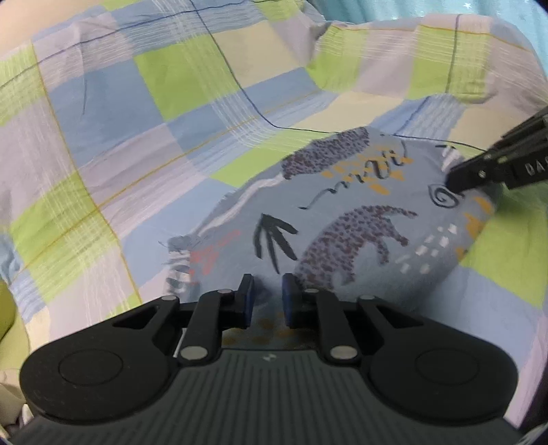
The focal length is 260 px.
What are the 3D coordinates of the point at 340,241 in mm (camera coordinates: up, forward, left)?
(-15, 163, -47)

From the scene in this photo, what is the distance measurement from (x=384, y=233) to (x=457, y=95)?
1.233 feet

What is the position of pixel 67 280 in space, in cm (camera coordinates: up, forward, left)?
(-9.6, 28.8, 30.8)

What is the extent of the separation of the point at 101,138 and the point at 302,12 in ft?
1.85

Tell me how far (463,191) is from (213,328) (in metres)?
0.19

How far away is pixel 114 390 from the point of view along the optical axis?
4.0cm

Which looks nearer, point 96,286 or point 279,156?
point 96,286

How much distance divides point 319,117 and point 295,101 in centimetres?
10.4

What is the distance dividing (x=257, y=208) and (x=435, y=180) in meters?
0.16

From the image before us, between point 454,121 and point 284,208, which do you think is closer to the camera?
point 284,208

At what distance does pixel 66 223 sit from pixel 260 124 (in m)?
0.39

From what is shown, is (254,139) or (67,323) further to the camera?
(254,139)

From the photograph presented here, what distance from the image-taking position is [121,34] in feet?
1.02

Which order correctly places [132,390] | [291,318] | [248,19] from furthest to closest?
[248,19] → [291,318] → [132,390]

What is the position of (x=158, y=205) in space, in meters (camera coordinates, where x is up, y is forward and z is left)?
(0.020, 0.369, 0.173)

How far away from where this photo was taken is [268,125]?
475 millimetres

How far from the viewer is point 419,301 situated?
11.2 cm

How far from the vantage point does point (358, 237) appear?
0.16 m

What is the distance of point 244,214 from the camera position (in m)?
0.22

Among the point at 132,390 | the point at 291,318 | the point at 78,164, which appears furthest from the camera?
the point at 78,164

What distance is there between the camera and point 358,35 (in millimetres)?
435

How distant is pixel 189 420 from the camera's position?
0.04 metres

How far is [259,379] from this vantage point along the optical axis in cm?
5.0
